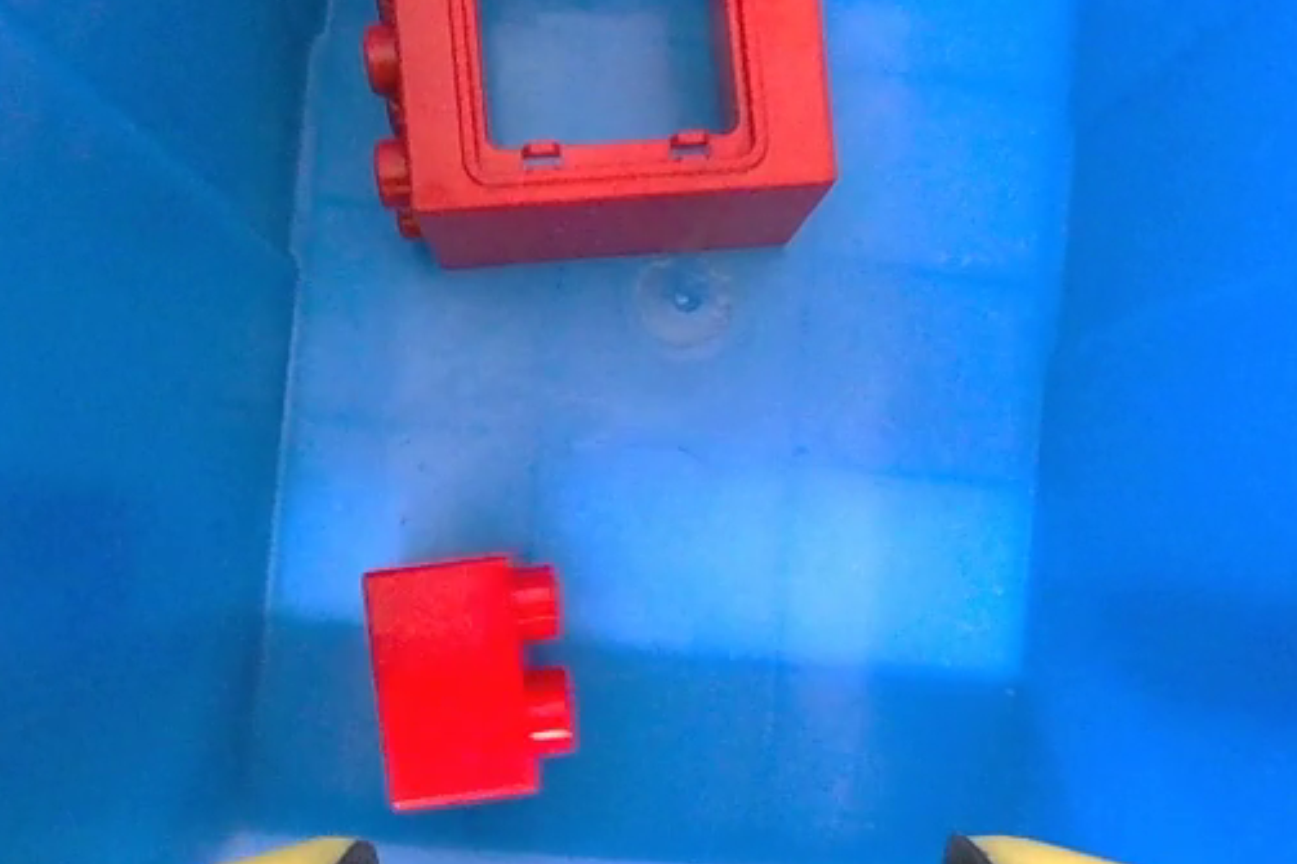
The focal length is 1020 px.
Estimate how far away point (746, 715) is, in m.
0.167
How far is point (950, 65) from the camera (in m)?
0.170
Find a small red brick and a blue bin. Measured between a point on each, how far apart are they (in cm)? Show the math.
Small red brick: at (457, 684), depth ≈ 13.2 cm
Blue bin: at (1236, 403), depth ≈ 12.3 cm
Gap across the image ≈ 10.3 cm
Depth gap = 13.2 - 12.3 = 0.9 cm
Total distance = √(gap across the image² + depth gap²) = √(10.3² + 0.9²) = 10.3 cm
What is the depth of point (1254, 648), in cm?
11.6
